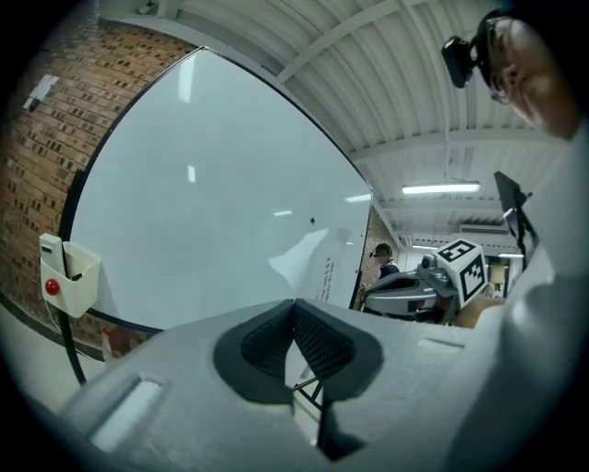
Q: Can you tell me whether the point at column 294, row 228 or the point at column 193, row 181 is closer to the camera? Reply in plain English.
A: The point at column 193, row 181 is closest.
Q: Can you tell me whether the point at column 204, row 293 or the point at column 391, row 138 is closer to the camera? Reply in plain English.
A: The point at column 204, row 293 is closest.
Q: Can you tell me whether the point at column 312, row 119 or the point at column 283, row 129 is closer to the camera? Reply in plain English.
A: The point at column 283, row 129 is closest.
Q: The point at column 420, row 265 is how far from the camera, in cm? Reply in plain English.
A: 19.5 cm, roughly.
Q: Estimate how far the point at column 283, row 129 lies from the point at column 420, row 265 in the physical scene. Report lengths in cm. Reply in plain English.
A: About 57.3 cm, straight-line.
Q: What's the straight distance from the point at column 312, row 119 over to the point at column 204, row 293, in cm? Reply in plain English.
A: Around 79.0 cm.
